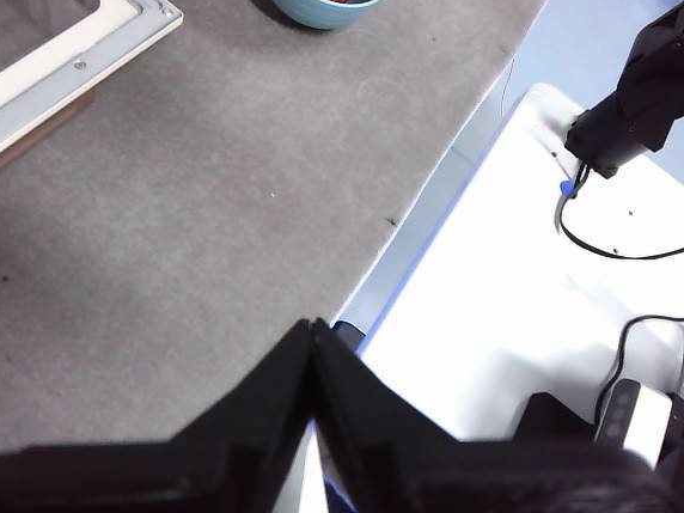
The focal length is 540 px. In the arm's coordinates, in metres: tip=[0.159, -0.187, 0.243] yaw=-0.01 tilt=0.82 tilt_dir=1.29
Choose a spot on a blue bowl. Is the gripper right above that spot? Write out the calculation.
Blue bowl: pixel (299, 4)
Where the gripper would land: (210, 421)
Gap right in the picture: about 0.047 m
Gap up in the picture: about 0.320 m
Picture right, in the arm's axes = (cos(yaw), sin(yaw)) = (cos(-0.01), sin(-0.01)) = (1.000, -0.010)
Picture up, in the arm's axes = (-sin(yaw), cos(yaw)) = (0.010, 1.000)
Move = gap right * picture right + gap up * picture up = 0.047 * (1.000, -0.010) + 0.320 * (0.010, 1.000) = (0.050, 0.320) m
New position = tip + move = (0.159, -0.187) + (0.050, 0.320) = (0.209, 0.133) m
Distance to move = sqrt(0.050^2 + 0.320^2) = 0.324 m
Lined up (within 0.02 m)? 0.324 >= 0.02, so no
